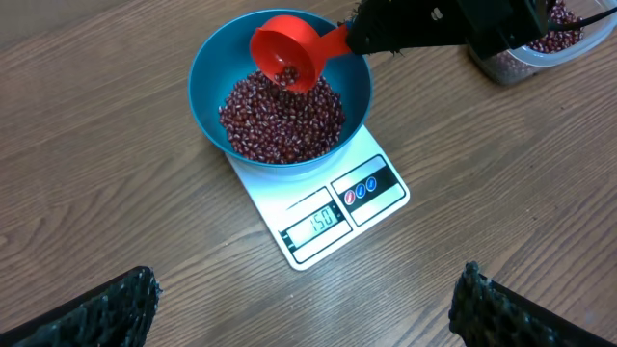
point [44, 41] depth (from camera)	41.1 cm.
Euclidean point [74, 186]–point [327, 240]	28.8 cm.
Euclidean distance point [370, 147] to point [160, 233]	24.8 cm.
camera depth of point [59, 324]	6.0 cm.
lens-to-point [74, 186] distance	34.8 cm.
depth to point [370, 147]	35.5 cm.
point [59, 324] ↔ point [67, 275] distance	33.3 cm.
